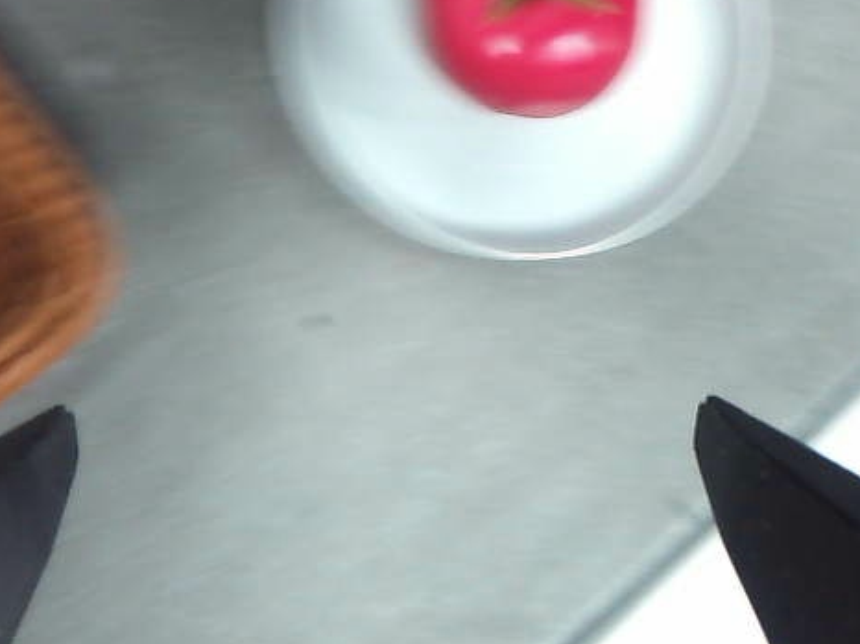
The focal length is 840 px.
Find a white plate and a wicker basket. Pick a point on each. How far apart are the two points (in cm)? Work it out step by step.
White plate: pixel (469, 178), depth ~ 34.4 cm
Wicker basket: pixel (13, 286), depth ~ 32.9 cm
Offset across the image ~ 18.5 cm
Depth offset = 34.4 - 32.9 = 1.5 cm
Distance = sqrt(offset across the image**2 + depth offset**2) = sqrt(18.5**2 + 1.5**2) = 18.6 cm
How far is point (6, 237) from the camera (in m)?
0.333
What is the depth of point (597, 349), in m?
0.339
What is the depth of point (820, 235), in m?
0.344
